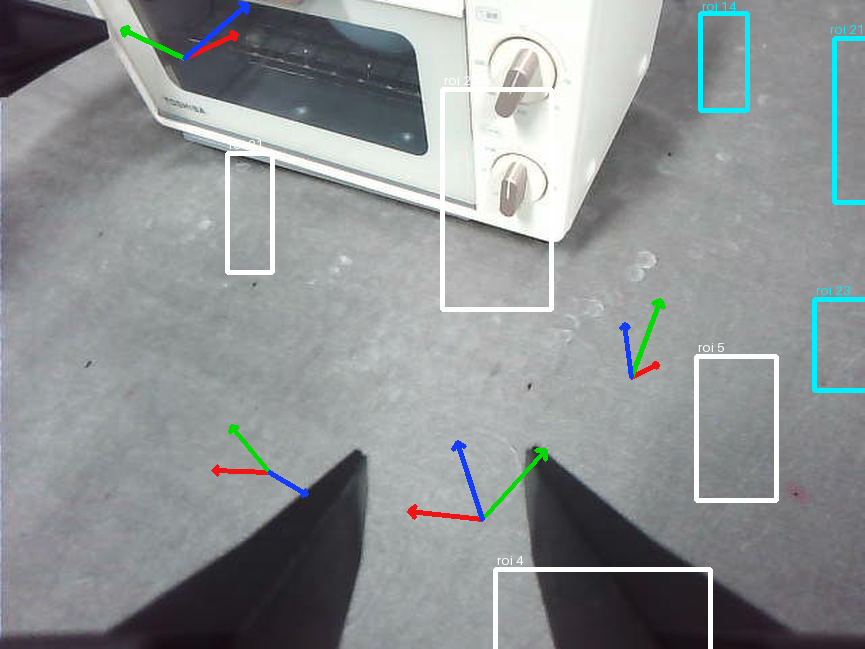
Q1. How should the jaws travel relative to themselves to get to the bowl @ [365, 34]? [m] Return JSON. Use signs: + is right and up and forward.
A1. {"right_m": -0.05, "up_m": 0.10, "forward_m": 0.29}

